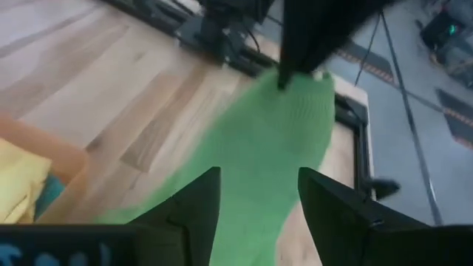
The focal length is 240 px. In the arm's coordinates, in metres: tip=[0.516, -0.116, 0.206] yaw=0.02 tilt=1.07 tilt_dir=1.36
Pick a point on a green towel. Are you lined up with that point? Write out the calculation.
Green towel: at (267, 139)
Going straight down, the gripper lands at: (173, 260)
Error right in the image ≈ 0.011 m
Error up in the image ≈ 0.029 m
Image right, in the arm's axes = (cos(yaw), sin(yaw)) = (cos(0.02), sin(0.02)) = (1.000, 0.020)
Image up, in the arm's axes = (-sin(yaw), cos(yaw)) = (-0.020, 1.000)
Move = error right · image right + error up · image up = 0.011 · (1.000, 0.020) + 0.029 · (-0.020, 1.000) = (0.010, 0.029) m
Goal = tip + move = (0.516, -0.116) + (0.010, 0.029) = (0.526, -0.087) m
Distance to move = √(0.010² + 0.029²) = 0.031 m
Lined up (within 0.02 m)? 0.031 ≥ 0.02, so no
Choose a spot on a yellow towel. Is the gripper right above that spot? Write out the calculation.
Yellow towel: at (25, 166)
Going straight down, the gripper lands at: (173, 260)
Error right in the image ≈ -0.159 m
Error up in the image ≈ 0.061 m
Image right, in the arm's axes = (cos(yaw), sin(yaw)) = (cos(0.02), sin(0.02)) = (1.000, 0.020)
Image up, in the arm's axes = (-sin(yaw), cos(yaw)) = (-0.020, 1.000)
Move = error right · image right + error up · image up = -0.159 · (1.000, 0.020) + 0.061 · (-0.020, 1.000) = (-0.160, 0.058) m
Goal = tip + move = (0.516, -0.116) + (-0.160, 0.058) = (0.356, -0.058) m
Distance to move = √((-0.160)² + 0.058²) = 0.170 m
Lined up (within 0.02 m)? 0.170 ≥ 0.02, so no
